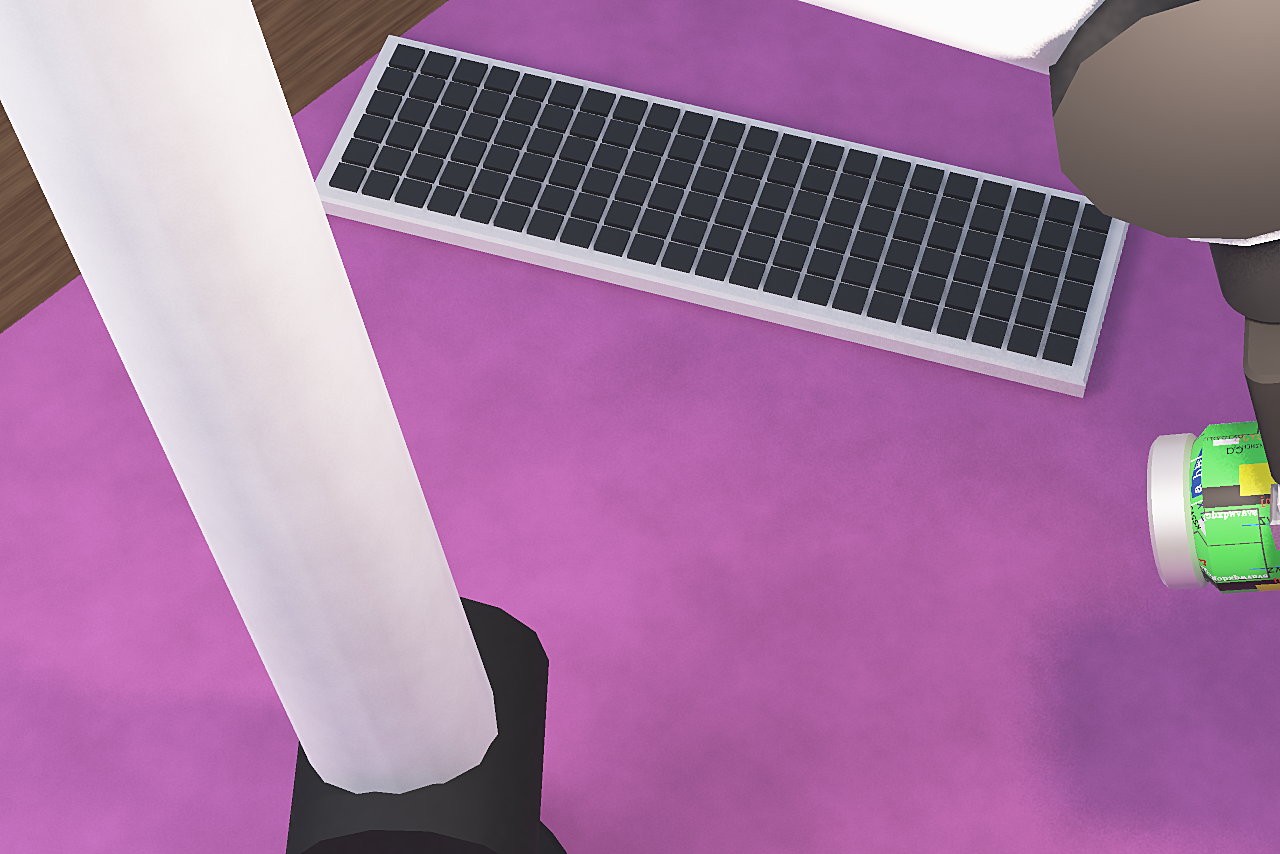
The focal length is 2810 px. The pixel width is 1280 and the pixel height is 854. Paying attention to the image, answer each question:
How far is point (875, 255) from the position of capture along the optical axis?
4.965 feet

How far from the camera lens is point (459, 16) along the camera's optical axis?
1641 mm

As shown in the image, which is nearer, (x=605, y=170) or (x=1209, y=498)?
(x=1209, y=498)

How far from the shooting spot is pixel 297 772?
3.751 ft

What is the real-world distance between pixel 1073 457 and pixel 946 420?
68 mm

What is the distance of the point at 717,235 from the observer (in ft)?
4.988

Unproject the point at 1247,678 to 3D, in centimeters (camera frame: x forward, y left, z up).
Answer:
(137.6, -29.7, -12.3)

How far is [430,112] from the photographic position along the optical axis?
1574mm

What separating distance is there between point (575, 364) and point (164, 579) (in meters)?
0.246

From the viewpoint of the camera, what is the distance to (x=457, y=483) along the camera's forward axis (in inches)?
56.74

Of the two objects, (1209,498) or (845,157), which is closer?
(1209,498)

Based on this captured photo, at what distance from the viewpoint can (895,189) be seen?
1.542 m

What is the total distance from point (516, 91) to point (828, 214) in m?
0.194

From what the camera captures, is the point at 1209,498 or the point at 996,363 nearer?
the point at 1209,498

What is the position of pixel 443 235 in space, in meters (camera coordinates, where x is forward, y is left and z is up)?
(1.531, 0.107, 0.104)

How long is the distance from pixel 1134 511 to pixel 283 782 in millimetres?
451

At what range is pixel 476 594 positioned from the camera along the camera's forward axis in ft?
4.596
